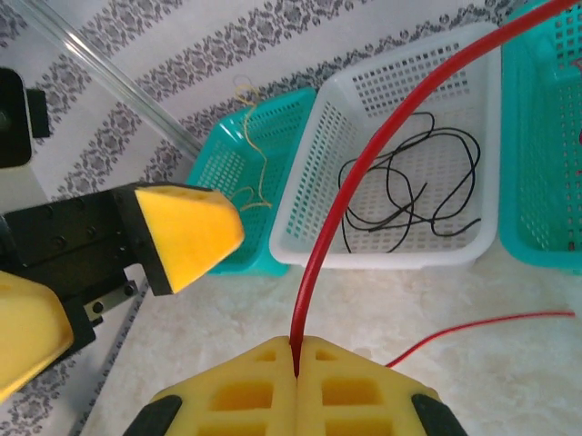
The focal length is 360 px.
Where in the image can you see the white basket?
(364,249)

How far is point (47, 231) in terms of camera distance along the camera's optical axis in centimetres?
15.9

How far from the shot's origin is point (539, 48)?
0.448 m

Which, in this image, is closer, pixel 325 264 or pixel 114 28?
pixel 325 264

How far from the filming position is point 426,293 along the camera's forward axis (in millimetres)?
426

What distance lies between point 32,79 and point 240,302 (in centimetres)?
59.3

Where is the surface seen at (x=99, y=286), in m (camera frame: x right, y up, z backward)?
(-0.100, -0.034, -0.186)

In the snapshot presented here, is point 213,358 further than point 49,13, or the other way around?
point 49,13

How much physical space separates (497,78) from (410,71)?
0.534 feet

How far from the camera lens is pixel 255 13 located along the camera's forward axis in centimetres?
59.3

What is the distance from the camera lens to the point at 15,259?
0.150m

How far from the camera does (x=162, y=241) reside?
7.18 inches

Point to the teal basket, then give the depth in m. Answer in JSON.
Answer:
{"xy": [218, 173], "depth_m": 0.737}

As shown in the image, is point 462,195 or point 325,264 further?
point 462,195

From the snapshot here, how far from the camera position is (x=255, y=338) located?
537 millimetres

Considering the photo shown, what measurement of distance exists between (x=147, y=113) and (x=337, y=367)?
35.81 inches

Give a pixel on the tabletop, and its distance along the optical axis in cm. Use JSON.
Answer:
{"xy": [227, 310], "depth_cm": 60.1}

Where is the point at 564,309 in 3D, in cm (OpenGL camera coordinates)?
(26.3, -8.4, -34.1)

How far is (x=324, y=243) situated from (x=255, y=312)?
499 mm

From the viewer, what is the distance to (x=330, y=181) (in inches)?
21.98

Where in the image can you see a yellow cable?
(245,129)
